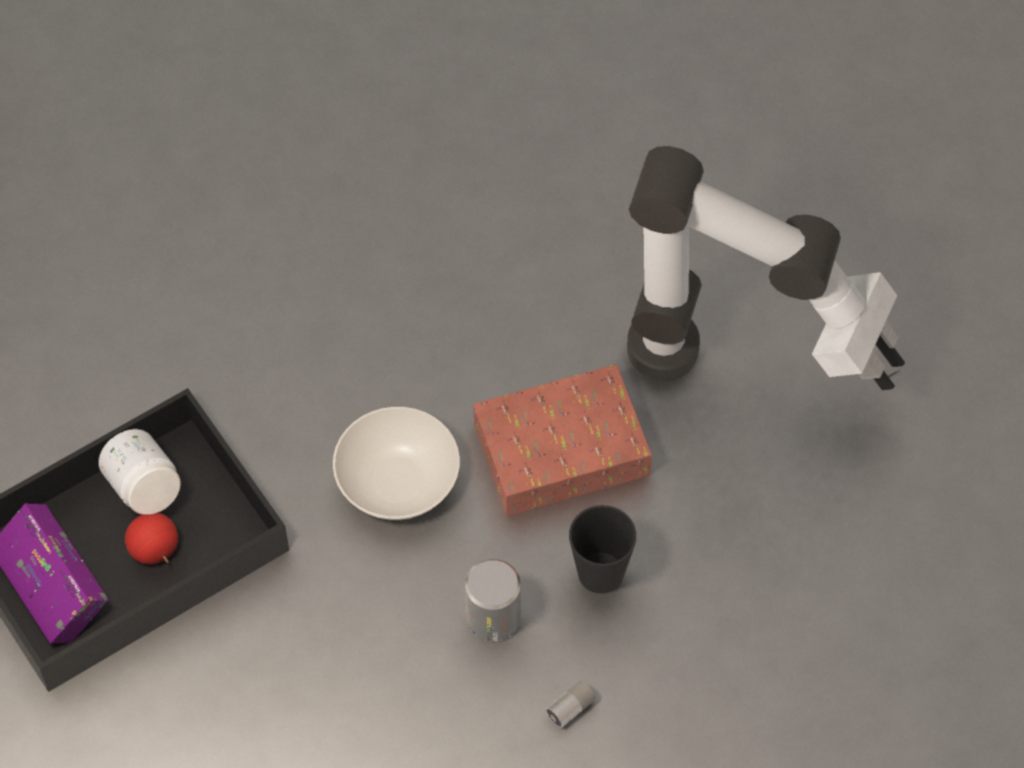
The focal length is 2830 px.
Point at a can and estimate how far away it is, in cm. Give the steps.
Location: (493, 600)
Opposite edges: (466, 600), (520, 600)
Span in pixels = 520 − 466 = 54 px
Physical span ≈ 7.2 cm
Depth = focal length × physical span ÷ span in pixels = 2830 × 7.2 ÷ 54 = 377.3 cm
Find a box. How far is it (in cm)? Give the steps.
Location: (562, 439)
Opposite edges: (487, 460), (637, 418)
Span in pixels = √((637 − 487)² + (460 − 418)²) = 156 px
Physical span ≈ 21.8 cm
Depth = focal length × physical span ÷ span in pixels = 2830 × 21.8 ÷ 156 = 395.5 cm
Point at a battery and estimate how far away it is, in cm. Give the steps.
Location: (570, 703)
Opposite edges: (551, 719), (589, 688)
Span in pixels = √((589 − 551)² + (719 − 688)²) = 49 px
Physical span ≈ 6.6 cm
Depth = focal length × physical span ÷ span in pixels = 2830 × 6.6 ÷ 49 = 381.2 cm
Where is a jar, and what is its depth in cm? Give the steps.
Location: (139, 472)
Opposite edges: (113, 437), (166, 506)
Span in pixels = √((166 − 113)² + (506 − 437)²) = 87 px
Physical span ≈ 11.9 cm
Depth = focal length × physical span ÷ span in pixels = 2830 × 11.9 ÷ 87 = 387.1 cm
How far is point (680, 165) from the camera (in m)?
3.680
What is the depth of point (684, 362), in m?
4.007
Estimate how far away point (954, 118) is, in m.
4.254
